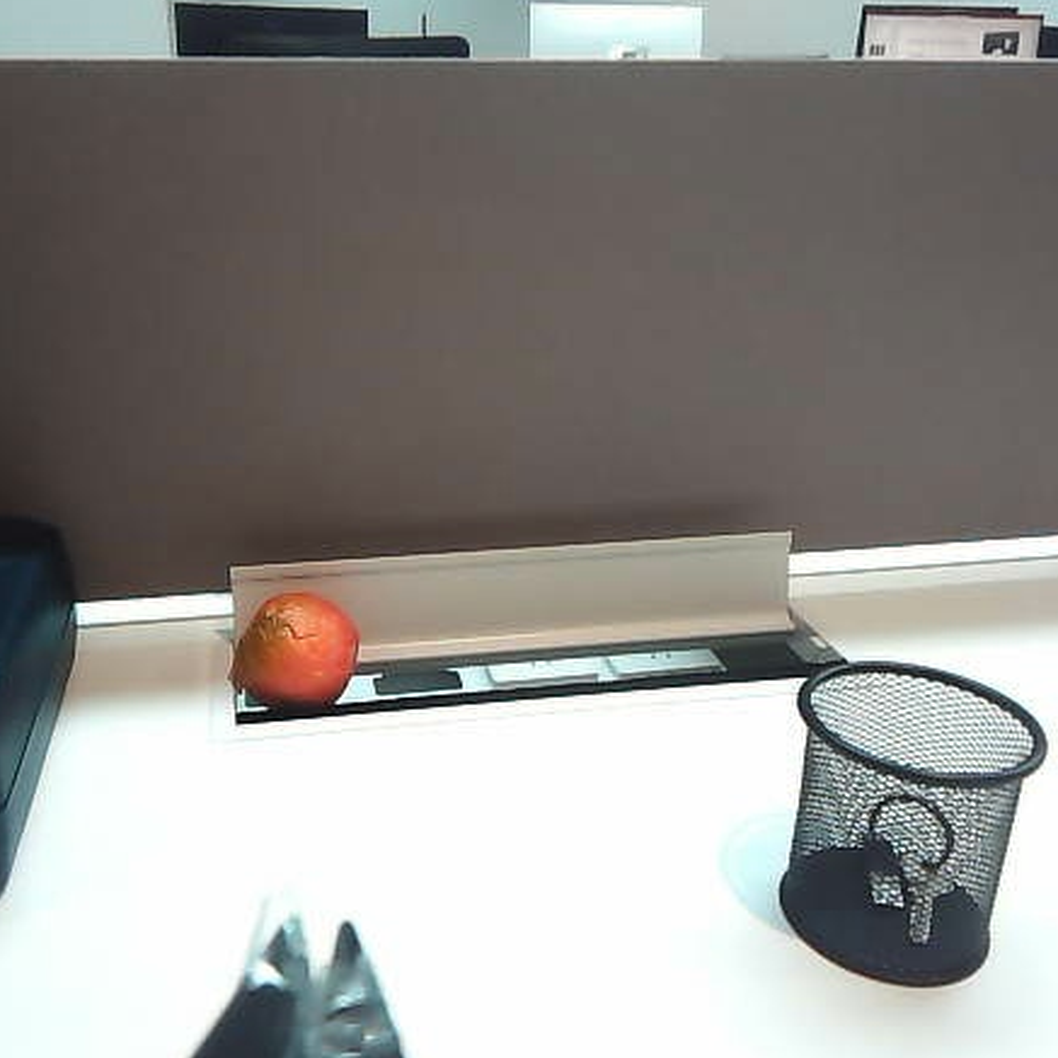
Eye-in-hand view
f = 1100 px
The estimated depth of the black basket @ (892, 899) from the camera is 43 centimeters.
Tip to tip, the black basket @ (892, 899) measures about 13 centimeters.
